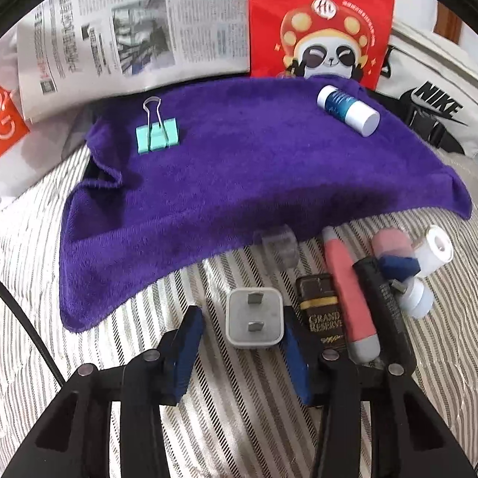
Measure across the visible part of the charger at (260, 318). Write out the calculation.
Actual size ≈ 2.6 cm
Edge pixels: (225, 318), (283, 318)
Apparent size = 283 - 225 = 58 px
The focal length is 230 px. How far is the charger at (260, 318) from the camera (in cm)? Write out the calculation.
Depth = focal length * actual size / apparent size = 230 * 2.6 / 58 = 10.3 cm
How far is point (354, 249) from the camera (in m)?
0.142
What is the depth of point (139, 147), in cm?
18.8
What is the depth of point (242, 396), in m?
0.103
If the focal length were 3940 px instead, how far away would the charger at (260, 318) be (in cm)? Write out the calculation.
Depth = focal length * actual size / apparent size = 3940 * 2.6 / 58 = 176.6 cm
